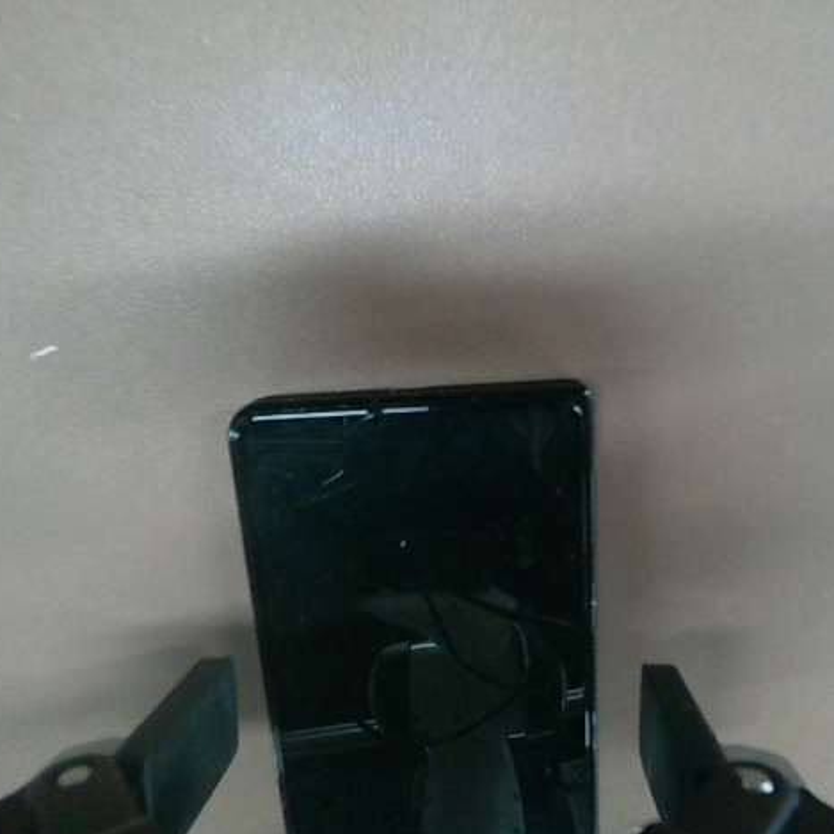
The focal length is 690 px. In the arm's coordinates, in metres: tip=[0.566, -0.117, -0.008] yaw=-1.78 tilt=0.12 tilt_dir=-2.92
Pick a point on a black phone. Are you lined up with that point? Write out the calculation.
Black phone: at (417, 553)
Going straight down, the gripper lands at: (444, 680)
Gap right in the picture ~ -0.004 m
Gap up in the picture ~ 0.040 m
Picture right, in the arm's axes = (cos(yaw), sin(yaw)) = (cos(-1.78), sin(-1.78)) = (-0.208, -0.978)
Picture up, in the arm's axes = (-sin(yaw), cos(yaw)) = (0.978, -0.208)
Move = gap right * picture right + gap up * picture up = -0.004 * (-0.208, -0.978) + 0.040 * (0.978, -0.208) = (0.040, -0.004) m
New position = tip + move = (0.566, -0.117) + (0.040, -0.004) = (0.606, -0.121) m
Distance to move = sqrt(0.040**2 + (-0.004)**2) = 0.040 m
Lined up (within 0.02 m)? 0.040 >= 0.02, so no
